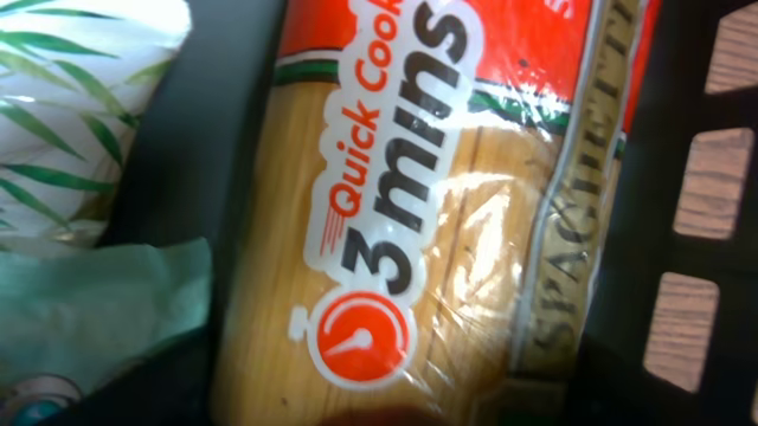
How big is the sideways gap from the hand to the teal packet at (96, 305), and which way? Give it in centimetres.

left by 5.2

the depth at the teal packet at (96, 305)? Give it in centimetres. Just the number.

7.0

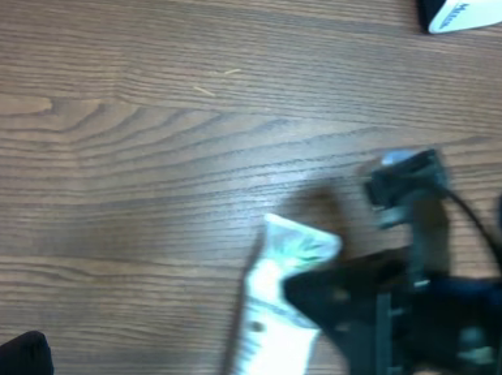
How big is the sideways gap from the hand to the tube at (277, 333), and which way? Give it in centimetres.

right by 0.6

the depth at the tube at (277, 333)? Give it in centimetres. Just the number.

32.1

